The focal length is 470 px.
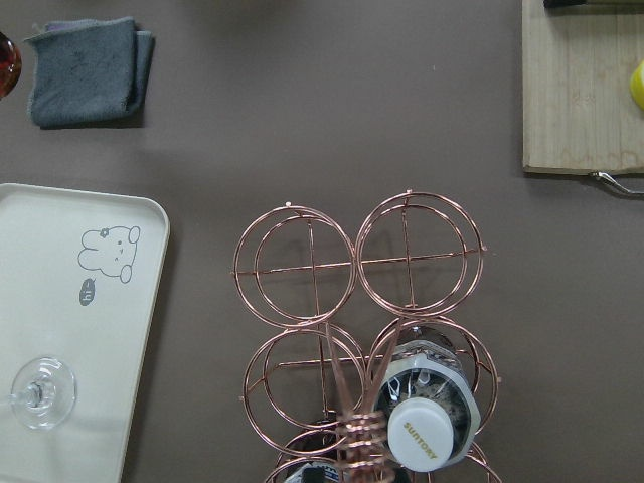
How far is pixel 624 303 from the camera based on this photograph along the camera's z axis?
0.426 meters

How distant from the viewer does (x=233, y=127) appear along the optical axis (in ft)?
1.645

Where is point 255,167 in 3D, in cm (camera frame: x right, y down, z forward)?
(-7.1, -8.0, 49.0)

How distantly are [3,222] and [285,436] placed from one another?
37.9 centimetres

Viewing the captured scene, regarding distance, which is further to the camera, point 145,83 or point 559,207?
point 145,83

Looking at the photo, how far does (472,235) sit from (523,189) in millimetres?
68

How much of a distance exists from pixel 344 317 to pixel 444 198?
15.0 centimetres

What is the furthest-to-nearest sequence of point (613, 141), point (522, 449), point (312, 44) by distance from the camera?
point (312, 44) → point (613, 141) → point (522, 449)

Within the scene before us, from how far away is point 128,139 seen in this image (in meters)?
0.512

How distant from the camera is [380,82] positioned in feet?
1.615

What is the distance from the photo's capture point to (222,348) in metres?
0.458

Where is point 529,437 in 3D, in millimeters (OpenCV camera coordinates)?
(184, 171, 414)

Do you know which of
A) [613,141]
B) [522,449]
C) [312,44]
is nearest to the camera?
[522,449]

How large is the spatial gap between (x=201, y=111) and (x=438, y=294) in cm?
31.5

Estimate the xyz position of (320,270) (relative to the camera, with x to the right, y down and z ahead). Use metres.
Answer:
(-0.002, 0.026, 0.462)

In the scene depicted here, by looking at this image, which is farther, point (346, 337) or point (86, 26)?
point (86, 26)

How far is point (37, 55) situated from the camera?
0.536 meters

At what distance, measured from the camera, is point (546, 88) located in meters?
0.458

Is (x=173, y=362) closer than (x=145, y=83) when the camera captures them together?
Yes

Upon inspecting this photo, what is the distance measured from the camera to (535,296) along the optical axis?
43.5 centimetres

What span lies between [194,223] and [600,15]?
46.0 cm

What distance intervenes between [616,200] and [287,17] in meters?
0.389

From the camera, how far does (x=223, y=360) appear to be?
0.456 meters
